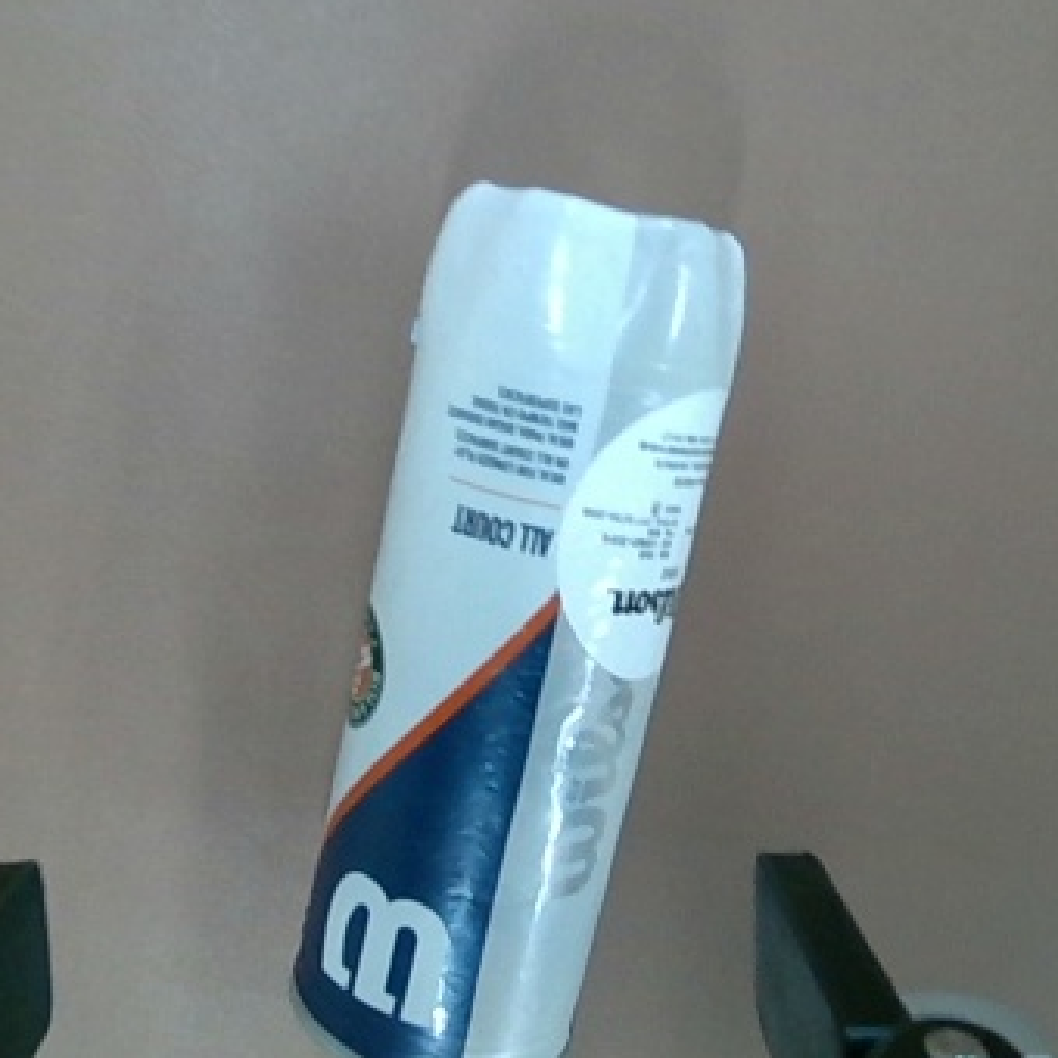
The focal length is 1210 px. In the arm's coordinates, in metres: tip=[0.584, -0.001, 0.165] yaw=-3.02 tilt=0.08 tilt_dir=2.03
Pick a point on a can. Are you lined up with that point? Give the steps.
Can: at (536, 658)
Where the gripper would land: (413, 613)
Offset right in the picture: about 0.027 m
Offset up in the picture: about -0.008 m
Picture right, in the arm's axes = (cos(yaw), sin(yaw)) = (cos(-3.02), sin(-3.02)) = (-0.993, -0.121)
Picture up, in the arm's axes = (-sin(yaw), cos(yaw)) = (0.121, -0.993)
Move = offset right * picture right + offset up * picture up = 0.027 * (-0.993, -0.121) + (-0.008) * (0.121, -0.993) = (-0.028, 0.005) m
Goal = tip + move = (0.584, -0.001) + (-0.028, 0.005) = (0.556, 0.004) m
Distance to move = sqrt((-0.028)^2 + 0.005^2) = 0.028 m
Lined up (within 0.02 m)? 0.028 >= 0.02, so no
